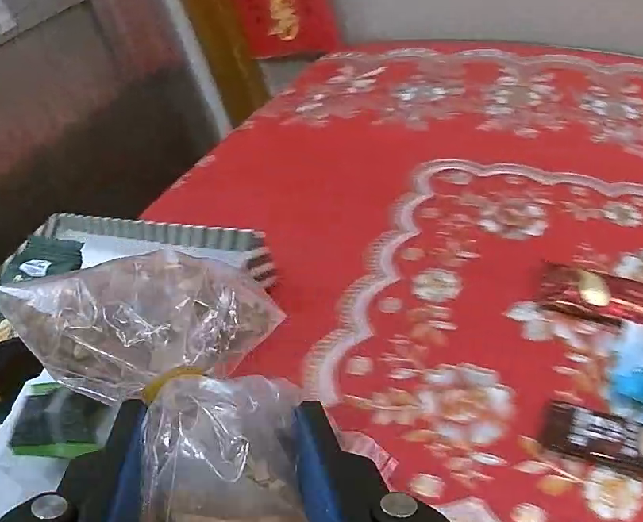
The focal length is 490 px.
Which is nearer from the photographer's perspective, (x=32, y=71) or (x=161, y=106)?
(x=32, y=71)

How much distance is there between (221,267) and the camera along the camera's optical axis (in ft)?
0.447

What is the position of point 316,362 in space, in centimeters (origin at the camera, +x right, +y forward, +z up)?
(-0.2, 26.2, -5.5)

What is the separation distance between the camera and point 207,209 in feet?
1.321

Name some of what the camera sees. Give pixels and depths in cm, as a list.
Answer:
- red patterned tablecloth (481, 123): 42.0 cm
- red packet (604, 293): 24.1 cm

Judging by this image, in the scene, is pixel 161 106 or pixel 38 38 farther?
pixel 161 106

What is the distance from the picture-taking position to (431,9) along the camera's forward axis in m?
0.597

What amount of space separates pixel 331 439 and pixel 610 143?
1.276 ft

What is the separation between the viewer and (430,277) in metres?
0.292

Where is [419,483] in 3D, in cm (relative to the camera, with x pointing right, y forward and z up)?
(4.7, 19.8, -9.6)

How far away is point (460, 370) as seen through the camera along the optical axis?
0.785ft

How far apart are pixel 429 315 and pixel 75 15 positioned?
572 mm

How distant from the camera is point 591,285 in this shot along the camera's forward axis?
0.246 m

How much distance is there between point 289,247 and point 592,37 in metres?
0.504

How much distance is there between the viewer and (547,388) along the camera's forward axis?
0.719 ft

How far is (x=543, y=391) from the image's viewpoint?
219 mm

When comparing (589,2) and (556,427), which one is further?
(589,2)

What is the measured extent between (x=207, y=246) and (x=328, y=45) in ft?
1.572
